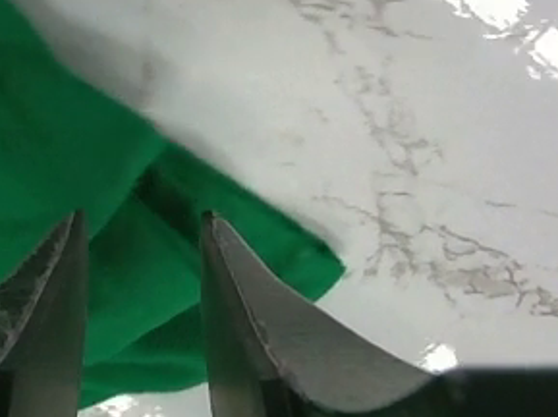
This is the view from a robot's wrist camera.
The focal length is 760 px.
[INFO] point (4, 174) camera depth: 0.179 metres
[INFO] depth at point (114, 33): 0.193 metres
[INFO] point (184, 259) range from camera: 0.197 metres
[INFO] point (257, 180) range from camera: 0.217 metres
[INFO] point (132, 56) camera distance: 0.196 metres
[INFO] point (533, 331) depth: 0.250 metres
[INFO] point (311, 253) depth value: 0.225 metres
